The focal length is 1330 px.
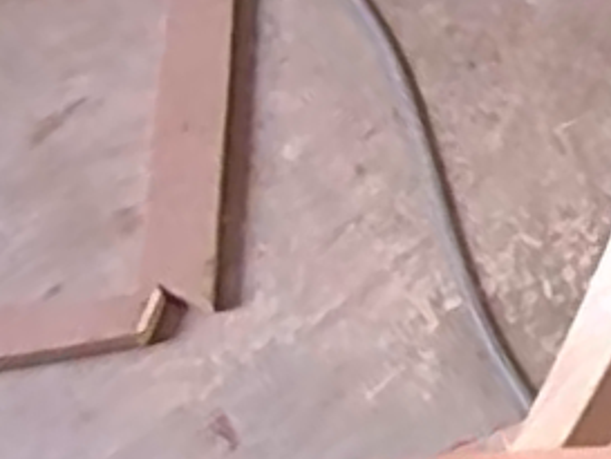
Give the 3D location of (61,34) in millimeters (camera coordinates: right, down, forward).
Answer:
(-183, -147, 1014)

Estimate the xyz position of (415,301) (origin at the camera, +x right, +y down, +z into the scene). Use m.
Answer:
(0.076, 0.049, 0.913)

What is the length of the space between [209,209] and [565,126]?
26.6cm

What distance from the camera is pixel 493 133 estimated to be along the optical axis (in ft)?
3.187

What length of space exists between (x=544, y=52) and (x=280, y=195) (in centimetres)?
23.0

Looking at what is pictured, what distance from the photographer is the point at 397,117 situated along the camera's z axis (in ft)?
3.232

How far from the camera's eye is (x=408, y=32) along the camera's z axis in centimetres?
102.2

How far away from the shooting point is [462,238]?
933 mm

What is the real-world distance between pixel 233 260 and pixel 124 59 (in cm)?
18.9

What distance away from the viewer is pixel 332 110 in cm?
99.2

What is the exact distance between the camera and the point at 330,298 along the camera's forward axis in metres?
0.918

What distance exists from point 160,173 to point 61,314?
4.98 inches

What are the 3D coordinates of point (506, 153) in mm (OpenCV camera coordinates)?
(147, -56, 962)

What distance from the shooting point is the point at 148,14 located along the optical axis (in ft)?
3.346

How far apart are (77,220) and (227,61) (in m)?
0.163

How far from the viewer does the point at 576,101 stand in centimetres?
97.2

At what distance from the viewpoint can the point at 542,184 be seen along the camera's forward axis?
0.945 meters

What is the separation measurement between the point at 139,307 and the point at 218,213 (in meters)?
0.097
